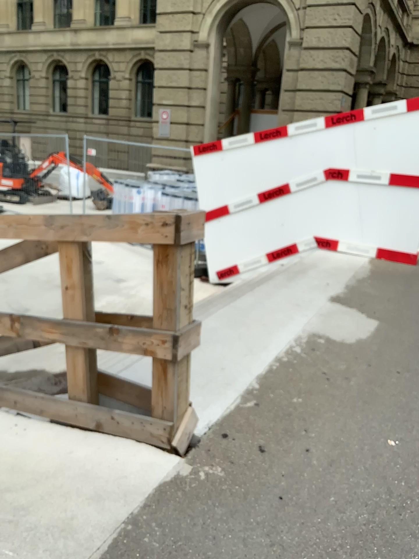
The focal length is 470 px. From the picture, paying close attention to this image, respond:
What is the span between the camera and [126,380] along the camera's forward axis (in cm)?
245

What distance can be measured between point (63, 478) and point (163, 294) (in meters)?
0.88

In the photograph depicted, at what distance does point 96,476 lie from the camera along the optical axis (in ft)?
6.57

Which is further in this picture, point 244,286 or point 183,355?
point 244,286

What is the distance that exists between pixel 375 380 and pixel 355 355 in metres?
0.33

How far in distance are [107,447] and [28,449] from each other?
37 cm

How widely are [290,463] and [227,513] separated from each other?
45 centimetres

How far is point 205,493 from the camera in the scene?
6.36 feet

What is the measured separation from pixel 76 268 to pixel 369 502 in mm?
1663

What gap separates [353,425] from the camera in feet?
8.20

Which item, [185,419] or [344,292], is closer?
[185,419]

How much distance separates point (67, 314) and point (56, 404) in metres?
0.50

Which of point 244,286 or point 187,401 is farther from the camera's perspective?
point 244,286

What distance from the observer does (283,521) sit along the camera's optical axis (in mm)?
1840

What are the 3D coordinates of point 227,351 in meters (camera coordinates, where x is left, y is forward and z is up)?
(-0.11, 3.21, -0.50)

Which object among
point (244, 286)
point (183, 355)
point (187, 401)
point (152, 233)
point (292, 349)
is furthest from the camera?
point (244, 286)

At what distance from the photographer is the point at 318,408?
263 centimetres

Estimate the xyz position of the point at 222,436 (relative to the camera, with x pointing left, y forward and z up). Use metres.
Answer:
(-0.06, 2.31, -0.78)

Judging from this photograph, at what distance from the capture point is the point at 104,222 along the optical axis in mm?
2031

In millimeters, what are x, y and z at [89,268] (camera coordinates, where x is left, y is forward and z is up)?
(587, 2285, 45)

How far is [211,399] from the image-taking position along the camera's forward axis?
2.62 meters

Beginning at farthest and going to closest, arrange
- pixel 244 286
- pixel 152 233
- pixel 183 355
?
pixel 244 286
pixel 183 355
pixel 152 233

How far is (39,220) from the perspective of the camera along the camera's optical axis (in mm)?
2234
